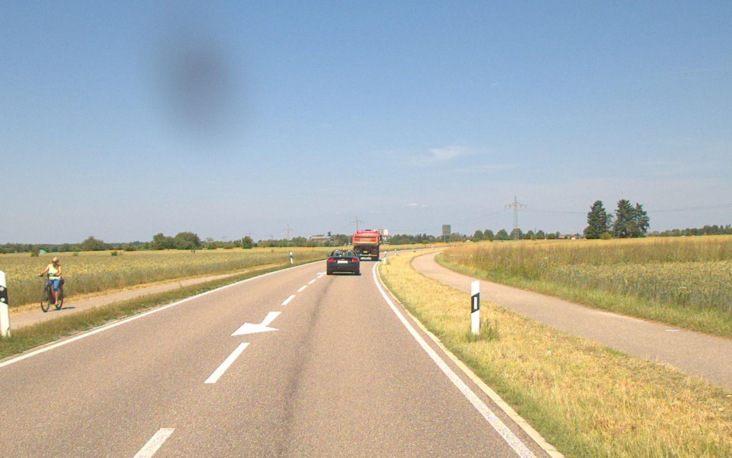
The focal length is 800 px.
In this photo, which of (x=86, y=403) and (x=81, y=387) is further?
(x=81, y=387)

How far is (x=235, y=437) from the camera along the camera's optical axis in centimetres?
644

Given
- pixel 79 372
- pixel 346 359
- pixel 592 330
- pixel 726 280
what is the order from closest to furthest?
pixel 79 372, pixel 346 359, pixel 592 330, pixel 726 280

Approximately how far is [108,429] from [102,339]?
21.2ft

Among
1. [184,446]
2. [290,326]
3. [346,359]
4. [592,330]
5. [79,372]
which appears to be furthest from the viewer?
[592,330]

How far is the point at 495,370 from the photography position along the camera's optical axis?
31.4ft

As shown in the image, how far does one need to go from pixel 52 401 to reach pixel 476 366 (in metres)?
5.18

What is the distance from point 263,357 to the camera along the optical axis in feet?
36.0

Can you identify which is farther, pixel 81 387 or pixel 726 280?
pixel 726 280

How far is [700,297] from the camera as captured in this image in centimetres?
1964

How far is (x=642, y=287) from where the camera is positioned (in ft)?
76.9

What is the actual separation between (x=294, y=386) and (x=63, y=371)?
3.00 m

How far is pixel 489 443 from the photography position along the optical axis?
6260mm

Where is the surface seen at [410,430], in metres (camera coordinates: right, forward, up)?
(0.37, 6.68, -1.61)

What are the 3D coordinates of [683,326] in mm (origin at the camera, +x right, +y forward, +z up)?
(6649, 16899, -1944)

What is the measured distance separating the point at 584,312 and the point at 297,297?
26.6 ft

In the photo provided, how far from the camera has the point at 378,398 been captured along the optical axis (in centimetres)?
810

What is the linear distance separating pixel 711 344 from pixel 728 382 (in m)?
4.08

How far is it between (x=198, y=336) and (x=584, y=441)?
8393 millimetres

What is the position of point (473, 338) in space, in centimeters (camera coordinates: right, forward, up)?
(167, 1248, -162)

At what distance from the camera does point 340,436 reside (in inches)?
256

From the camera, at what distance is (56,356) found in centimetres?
1065
